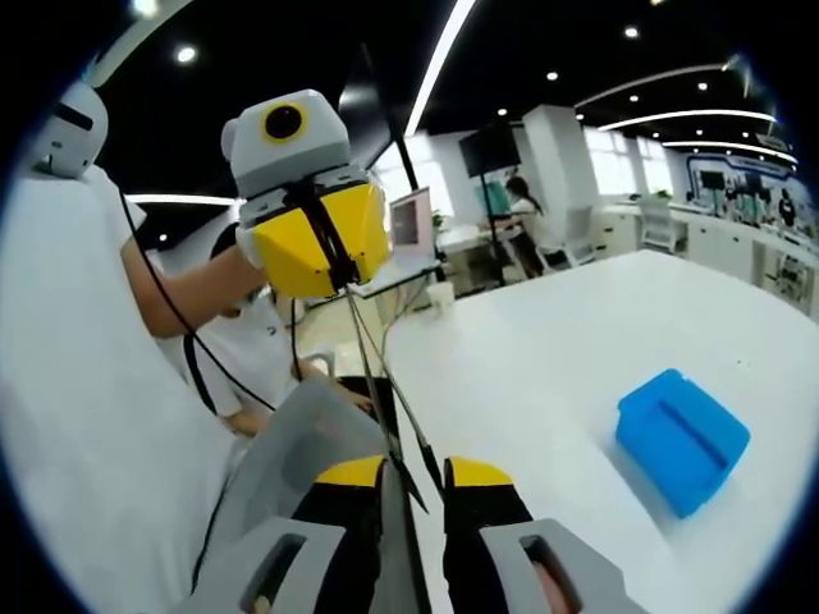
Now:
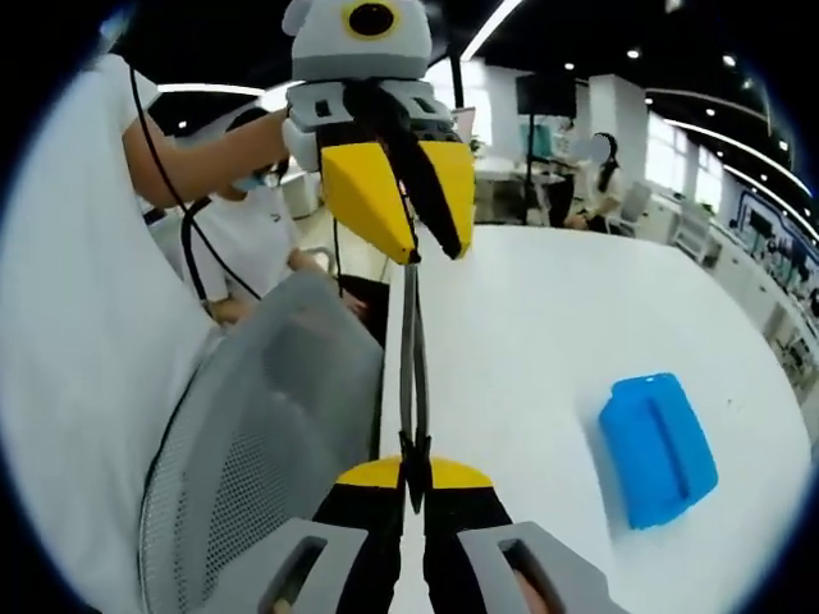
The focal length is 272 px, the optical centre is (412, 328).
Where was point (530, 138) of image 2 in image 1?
[486, 198]
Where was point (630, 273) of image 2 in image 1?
[609, 293]
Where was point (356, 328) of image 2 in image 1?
[366, 422]
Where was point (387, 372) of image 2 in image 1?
[405, 457]
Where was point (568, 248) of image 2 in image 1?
[547, 291]
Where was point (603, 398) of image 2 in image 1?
[613, 418]
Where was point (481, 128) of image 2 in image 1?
[440, 202]
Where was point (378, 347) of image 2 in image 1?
[392, 436]
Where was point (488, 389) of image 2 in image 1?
[503, 448]
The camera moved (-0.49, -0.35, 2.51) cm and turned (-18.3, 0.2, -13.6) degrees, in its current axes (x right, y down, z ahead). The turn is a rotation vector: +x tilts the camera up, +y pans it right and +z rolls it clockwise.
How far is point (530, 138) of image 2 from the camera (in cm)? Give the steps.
Match in image 1: (486, 198)
Lens distortion: too large to triangulate
Depth by eye ≈ 136.2 cm
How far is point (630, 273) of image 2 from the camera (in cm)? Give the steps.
Match in image 1: (609, 293)
Lens distortion: too large to triangulate
Depth by eye ≈ 50.5 cm
